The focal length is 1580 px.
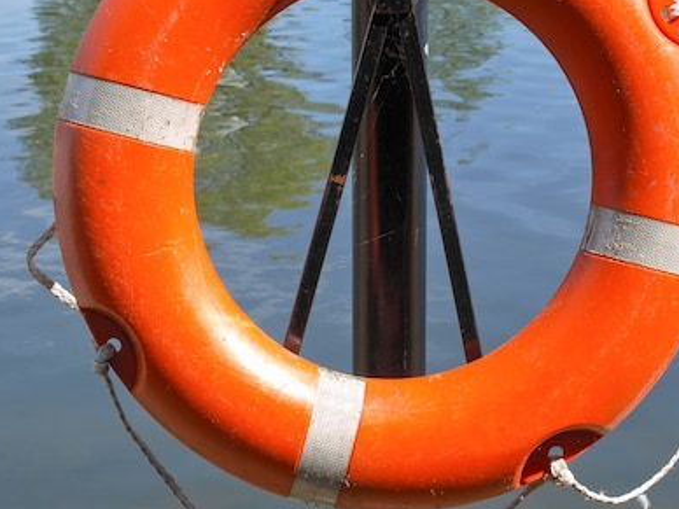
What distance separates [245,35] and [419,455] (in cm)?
57

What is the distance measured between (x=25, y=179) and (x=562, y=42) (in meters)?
3.39

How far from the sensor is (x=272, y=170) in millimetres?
5236

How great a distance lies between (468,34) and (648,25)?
5549 millimetres

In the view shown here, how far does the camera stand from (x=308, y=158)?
5.37 metres

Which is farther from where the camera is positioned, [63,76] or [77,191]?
[63,76]

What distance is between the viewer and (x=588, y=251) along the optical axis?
6.60 feet

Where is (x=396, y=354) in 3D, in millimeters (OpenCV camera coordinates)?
(78, 137, 2178)

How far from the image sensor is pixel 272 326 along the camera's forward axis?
13.0 feet

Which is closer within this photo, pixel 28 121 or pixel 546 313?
pixel 546 313

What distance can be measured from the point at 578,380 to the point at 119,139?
64 cm

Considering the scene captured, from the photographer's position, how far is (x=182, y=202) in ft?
6.45

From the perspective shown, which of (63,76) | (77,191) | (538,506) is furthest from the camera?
(63,76)

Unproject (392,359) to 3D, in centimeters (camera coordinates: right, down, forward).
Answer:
(7, 14, 218)

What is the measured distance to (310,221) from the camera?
15.4 ft

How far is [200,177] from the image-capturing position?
516 cm

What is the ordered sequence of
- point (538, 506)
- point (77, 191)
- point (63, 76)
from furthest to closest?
point (63, 76) > point (538, 506) > point (77, 191)

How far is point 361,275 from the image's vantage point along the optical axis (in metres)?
2.16

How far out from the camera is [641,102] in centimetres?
194

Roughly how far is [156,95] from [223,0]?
0.14 m

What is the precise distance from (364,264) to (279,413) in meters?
0.29

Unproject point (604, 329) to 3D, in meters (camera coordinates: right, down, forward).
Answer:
(0.33, 0.09, 1.98)

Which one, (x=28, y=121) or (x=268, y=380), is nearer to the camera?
(x=268, y=380)
